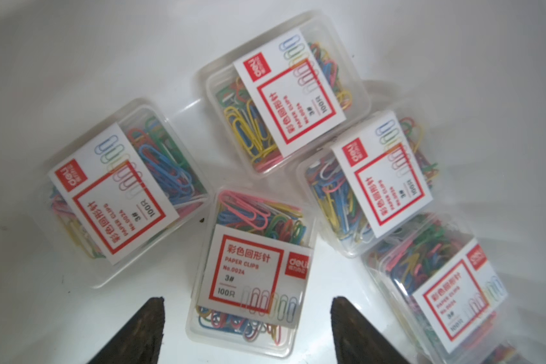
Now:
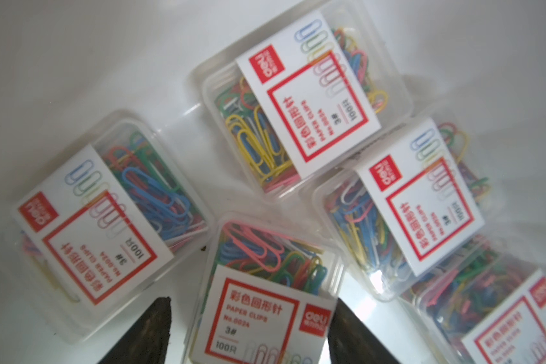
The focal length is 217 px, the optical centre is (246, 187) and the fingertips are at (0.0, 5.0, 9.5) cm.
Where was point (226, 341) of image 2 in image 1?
[226, 287]
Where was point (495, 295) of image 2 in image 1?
[441, 259]
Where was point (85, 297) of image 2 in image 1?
[104, 247]
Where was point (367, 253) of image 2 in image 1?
[339, 221]
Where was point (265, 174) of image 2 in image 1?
[254, 155]
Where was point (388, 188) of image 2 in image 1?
[356, 164]
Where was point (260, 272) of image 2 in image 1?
[252, 231]
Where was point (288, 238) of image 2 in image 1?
[273, 202]
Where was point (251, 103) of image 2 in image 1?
[245, 97]
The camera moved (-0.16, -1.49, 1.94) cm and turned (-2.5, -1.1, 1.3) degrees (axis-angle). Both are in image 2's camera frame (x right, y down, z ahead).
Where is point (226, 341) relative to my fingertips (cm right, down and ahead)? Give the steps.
Match in image 1: (226, 287)
Lens distortion: small
Without the rotation = (226, 287) rotated by (2.5, 1.1, -1.3) degrees = (233, 276)
Parallax in y = 276 − 341 = -65 px
Pixels from centre = 276 − 187 = 89 px
Depth = (focal length × move down − pixels from centre × move ahead) ÷ parallax = (217 × (-1.49) − 89 × 1.94) ÷ (-65) = (-323.33 − 172.66) ÷ (-65) = -495.99 ÷ (-65) = 7.6 cm
Right of the camera ≈ -0.7 cm
Down from the camera ≈ 5.1 cm
From the fingertips = (right, down, depth) − fingertips = (-0.7, 5.1, 7.6) − (0.0, 5.0, 9.5) = (-0.7, 0.1, -1.9) cm
Between the fingers? yes
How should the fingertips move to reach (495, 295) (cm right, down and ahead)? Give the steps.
Match in image 1: (441, 259)
Lens distortion: small
Without the rotation = (441, 259) rotated by (2.5, 1.1, -1.3) degrees = (448, 245)
Parallax in y = 245 − 295 = -50 px
Pixels from centre = 245 − 187 = 58 px
Depth = (focal length × move down − pixels from centre × move ahead) ÷ parallax = (217 × (-1.49) − 58 × 1.94) ÷ (-50) = (-323.33 − 112.52) ÷ (-50) = -435.85 ÷ (-50) = 8.7 cm
Right of the camera ≈ 10.1 cm
Down from the camera ≈ 4.1 cm
From the fingertips = (right, down, depth) − fingertips = (10.1, 4.1, 8.7) − (0.0, 5.0, 9.5) = (10.1, -0.9, -0.8) cm
Between the fingers? no
